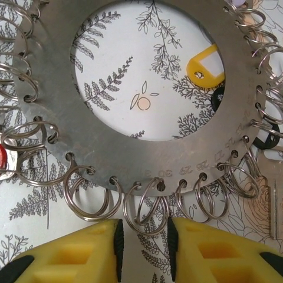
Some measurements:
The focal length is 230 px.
From the hand camera's perspective, the yellow tag at pixel (206, 61) is offset from the gripper centerline by 5.7 cm up.
The lateral offset of the yellow tag at pixel (206, 61) from the gripper fingertips is 3.7 cm right.
The bare silver key at pixel (275, 188) lies to the gripper's right.
